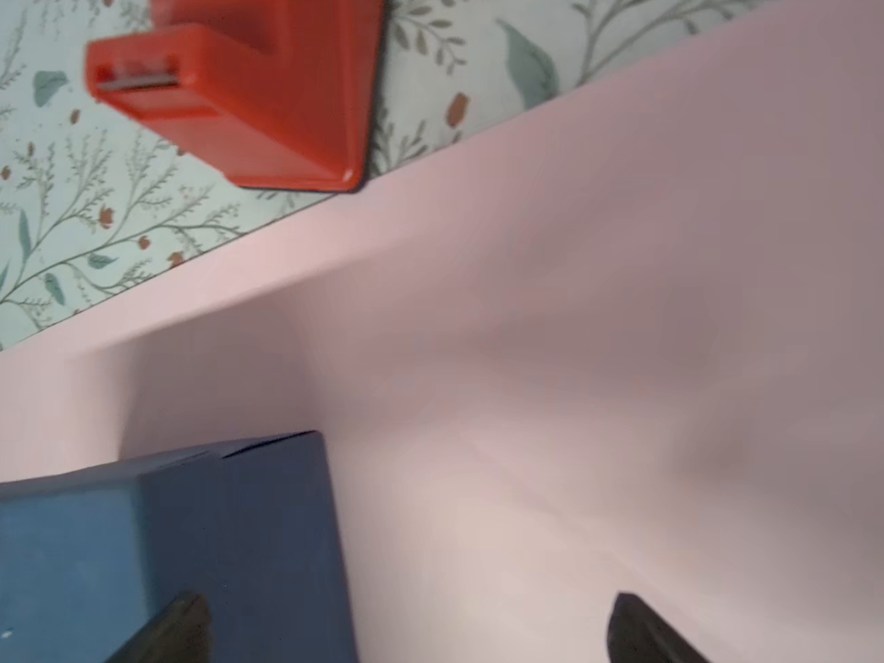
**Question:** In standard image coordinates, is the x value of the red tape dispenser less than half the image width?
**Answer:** Yes

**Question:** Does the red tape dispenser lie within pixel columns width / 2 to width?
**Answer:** No

